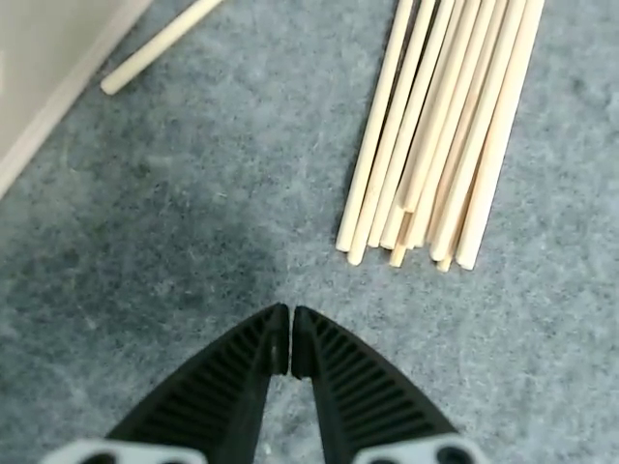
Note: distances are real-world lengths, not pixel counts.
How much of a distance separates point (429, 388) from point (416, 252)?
4.8 centimetres

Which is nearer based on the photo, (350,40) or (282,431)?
(282,431)

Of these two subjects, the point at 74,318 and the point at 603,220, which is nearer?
the point at 74,318

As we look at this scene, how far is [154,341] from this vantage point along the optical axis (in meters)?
0.149

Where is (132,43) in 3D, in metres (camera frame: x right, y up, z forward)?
(-0.072, 0.073, 0.168)

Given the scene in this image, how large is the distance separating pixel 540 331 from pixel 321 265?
8.5 cm

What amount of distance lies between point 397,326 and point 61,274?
118mm

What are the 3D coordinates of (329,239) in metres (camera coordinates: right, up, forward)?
(0.003, -0.002, 0.161)

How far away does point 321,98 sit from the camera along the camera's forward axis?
6.74 inches

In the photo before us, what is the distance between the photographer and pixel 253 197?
0.529ft

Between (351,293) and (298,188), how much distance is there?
1.71 inches

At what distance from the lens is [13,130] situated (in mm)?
146

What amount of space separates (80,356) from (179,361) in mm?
32

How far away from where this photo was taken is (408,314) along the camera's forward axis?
0.159m

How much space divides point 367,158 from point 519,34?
0.087 m

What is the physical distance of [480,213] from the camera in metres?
0.165

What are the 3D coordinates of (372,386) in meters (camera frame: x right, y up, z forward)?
(0.011, -0.033, 0.095)

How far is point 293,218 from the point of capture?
161mm

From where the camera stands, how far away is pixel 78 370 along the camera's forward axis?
14.5 centimetres

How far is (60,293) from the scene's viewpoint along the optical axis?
0.488 ft

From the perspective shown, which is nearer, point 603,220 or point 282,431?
point 282,431
